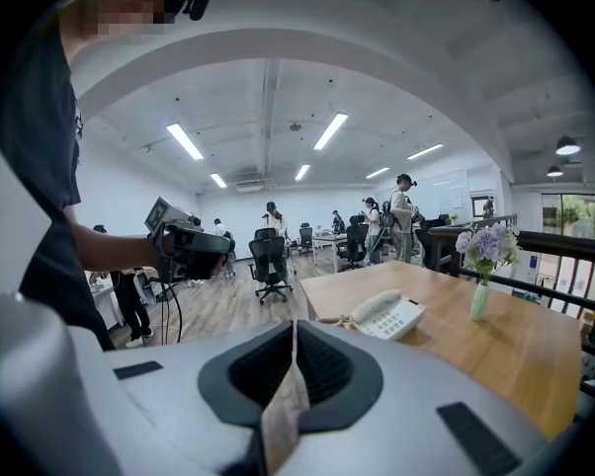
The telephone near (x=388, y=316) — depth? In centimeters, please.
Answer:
39.4 cm
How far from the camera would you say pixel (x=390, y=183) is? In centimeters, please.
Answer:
501.8 cm
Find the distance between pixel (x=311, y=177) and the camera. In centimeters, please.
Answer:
555.3 cm
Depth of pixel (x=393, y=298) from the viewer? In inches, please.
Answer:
17.7 in
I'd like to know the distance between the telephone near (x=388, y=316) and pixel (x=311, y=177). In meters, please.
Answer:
5.781 m
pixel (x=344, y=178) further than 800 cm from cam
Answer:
no
